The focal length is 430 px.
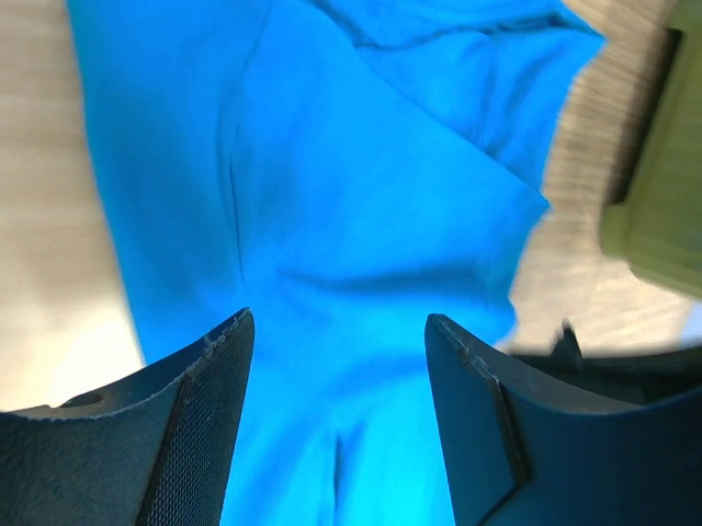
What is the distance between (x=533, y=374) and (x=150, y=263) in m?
0.126

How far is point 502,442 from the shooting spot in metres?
0.078

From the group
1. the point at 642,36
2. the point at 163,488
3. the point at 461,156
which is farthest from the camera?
the point at 642,36

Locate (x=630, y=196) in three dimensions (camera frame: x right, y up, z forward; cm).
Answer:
(21.3, 5.3, 32.7)

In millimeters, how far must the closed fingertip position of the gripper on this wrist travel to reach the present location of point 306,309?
41

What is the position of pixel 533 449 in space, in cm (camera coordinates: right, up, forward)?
(2.8, -2.8, 6.5)

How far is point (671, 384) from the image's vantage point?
0.696ft

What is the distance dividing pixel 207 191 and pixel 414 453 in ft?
0.722

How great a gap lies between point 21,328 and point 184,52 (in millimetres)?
104

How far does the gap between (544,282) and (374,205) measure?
0.198 metres

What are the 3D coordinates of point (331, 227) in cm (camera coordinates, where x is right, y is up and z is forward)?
(-0.9, 1.6, 18.4)

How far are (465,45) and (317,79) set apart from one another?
0.080m

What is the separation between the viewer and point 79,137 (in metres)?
0.132

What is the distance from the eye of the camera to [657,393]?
214 millimetres

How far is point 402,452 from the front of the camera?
0.898 ft

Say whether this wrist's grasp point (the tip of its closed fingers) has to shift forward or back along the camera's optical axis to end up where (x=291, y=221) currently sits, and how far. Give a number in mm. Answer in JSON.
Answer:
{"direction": "forward", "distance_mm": 24}

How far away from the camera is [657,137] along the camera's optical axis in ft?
1.016

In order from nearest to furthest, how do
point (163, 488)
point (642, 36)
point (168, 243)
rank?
1. point (163, 488)
2. point (168, 243)
3. point (642, 36)

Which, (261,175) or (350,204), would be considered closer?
(261,175)

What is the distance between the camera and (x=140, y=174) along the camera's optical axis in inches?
5.42

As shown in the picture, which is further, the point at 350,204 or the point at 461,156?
the point at 461,156

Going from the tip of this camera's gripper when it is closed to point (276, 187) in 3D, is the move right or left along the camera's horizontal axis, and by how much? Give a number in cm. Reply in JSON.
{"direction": "left", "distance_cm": 2.5}

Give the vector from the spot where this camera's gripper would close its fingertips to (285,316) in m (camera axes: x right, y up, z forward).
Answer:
(-0.025, -0.003, 0.033)

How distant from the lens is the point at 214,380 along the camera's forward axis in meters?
0.102

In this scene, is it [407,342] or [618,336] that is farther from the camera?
[618,336]

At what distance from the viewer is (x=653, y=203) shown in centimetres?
31.3

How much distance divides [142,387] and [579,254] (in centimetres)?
35.0
